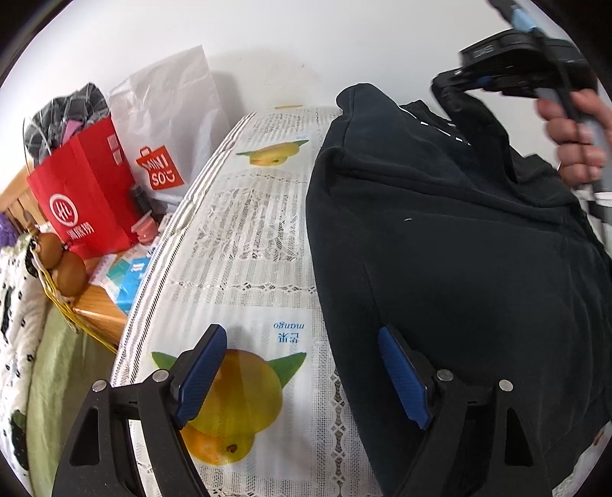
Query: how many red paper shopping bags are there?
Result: one
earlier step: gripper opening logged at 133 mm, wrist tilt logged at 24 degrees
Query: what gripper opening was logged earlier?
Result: 133 mm
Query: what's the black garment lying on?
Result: a table with a fruit-print cloth
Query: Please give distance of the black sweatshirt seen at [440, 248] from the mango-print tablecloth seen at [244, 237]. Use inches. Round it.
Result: Around 6 in
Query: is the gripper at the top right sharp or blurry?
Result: a bit blurry
